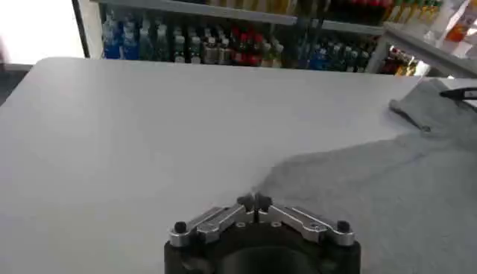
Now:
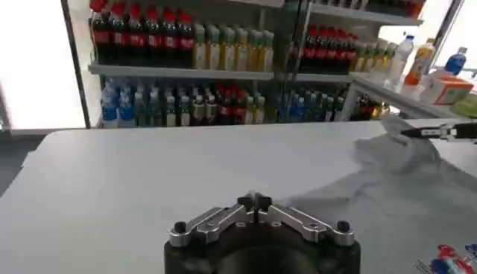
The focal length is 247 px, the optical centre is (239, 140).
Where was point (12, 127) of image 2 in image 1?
[7, 61]
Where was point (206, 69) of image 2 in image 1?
[221, 6]
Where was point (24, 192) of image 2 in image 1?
[10, 128]
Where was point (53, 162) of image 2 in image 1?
[47, 94]
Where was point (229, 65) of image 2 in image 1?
[248, 3]
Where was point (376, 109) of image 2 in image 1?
[400, 68]
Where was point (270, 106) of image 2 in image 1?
[287, 56]
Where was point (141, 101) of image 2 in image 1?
[148, 40]
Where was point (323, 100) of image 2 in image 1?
[347, 54]
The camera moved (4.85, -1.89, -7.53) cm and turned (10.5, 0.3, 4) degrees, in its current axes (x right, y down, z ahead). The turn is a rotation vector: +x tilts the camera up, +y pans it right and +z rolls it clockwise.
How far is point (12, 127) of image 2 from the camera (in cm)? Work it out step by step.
Match in image 1: (7, 61)
Lens distortion: small
Corrected for the turn = (7, 61) rotated by (-10.5, -0.3, -4) degrees = (9, 124)
Shift in x = 9 - 12 = -3 px, too small to triangulate
Depth: about 164.3 cm
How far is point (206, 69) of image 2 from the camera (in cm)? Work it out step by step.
Match in image 1: (221, 6)
Lens distortion: small
Corrected for the turn = (221, 6) rotated by (-10.5, -0.3, -4) degrees = (214, 61)
Shift in x = 214 - 206 = 8 px, too small to triangulate
Depth: about 122.7 cm
